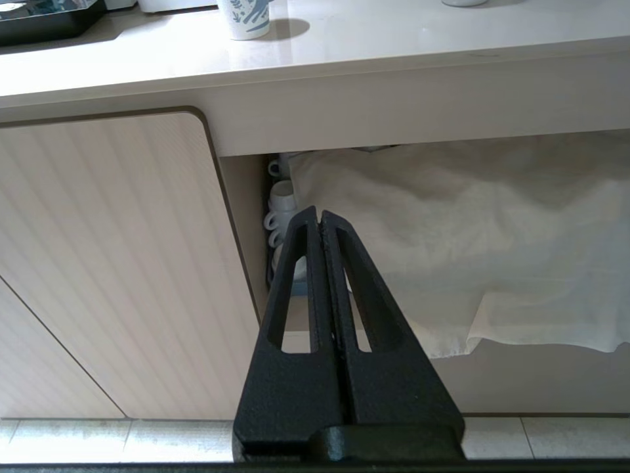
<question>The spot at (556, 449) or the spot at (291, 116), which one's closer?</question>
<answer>The spot at (291, 116)</answer>
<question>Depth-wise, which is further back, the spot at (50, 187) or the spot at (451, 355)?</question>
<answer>The spot at (451, 355)</answer>
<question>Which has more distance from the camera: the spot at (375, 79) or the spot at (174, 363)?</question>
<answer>The spot at (174, 363)</answer>
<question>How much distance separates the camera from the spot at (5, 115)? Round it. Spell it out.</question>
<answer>Forty-eight centimetres</answer>
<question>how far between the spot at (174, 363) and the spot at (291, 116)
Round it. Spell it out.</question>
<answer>Sixty centimetres</answer>
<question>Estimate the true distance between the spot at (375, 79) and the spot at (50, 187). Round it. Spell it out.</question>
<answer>Forty-three centimetres</answer>
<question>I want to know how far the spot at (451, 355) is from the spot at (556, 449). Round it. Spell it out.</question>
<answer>Forty-four centimetres</answer>
